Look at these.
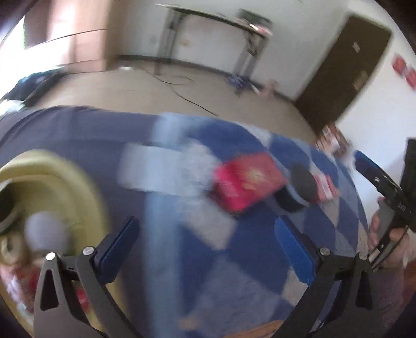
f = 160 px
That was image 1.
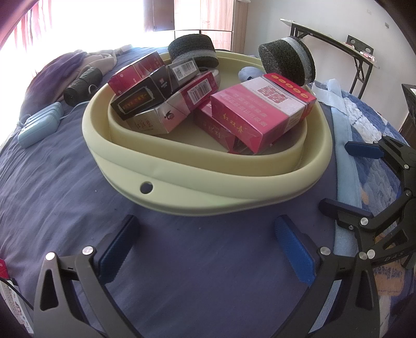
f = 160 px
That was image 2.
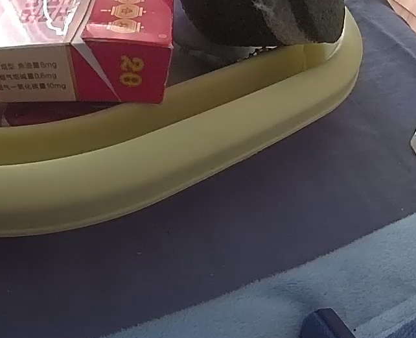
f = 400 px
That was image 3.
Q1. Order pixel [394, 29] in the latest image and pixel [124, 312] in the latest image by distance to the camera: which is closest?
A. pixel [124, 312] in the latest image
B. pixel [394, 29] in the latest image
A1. A. pixel [124, 312] in the latest image

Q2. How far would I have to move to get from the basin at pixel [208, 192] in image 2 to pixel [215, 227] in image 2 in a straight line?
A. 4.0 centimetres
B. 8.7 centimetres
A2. A. 4.0 centimetres

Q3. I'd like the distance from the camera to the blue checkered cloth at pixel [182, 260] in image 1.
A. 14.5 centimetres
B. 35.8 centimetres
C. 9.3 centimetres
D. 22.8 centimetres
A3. A. 14.5 centimetres

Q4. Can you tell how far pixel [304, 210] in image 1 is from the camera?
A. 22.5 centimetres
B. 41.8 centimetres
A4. A. 22.5 centimetres

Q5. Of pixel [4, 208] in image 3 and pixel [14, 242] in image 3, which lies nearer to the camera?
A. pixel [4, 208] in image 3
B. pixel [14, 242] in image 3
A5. A. pixel [4, 208] in image 3

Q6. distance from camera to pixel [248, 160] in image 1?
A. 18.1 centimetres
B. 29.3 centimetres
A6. A. 18.1 centimetres

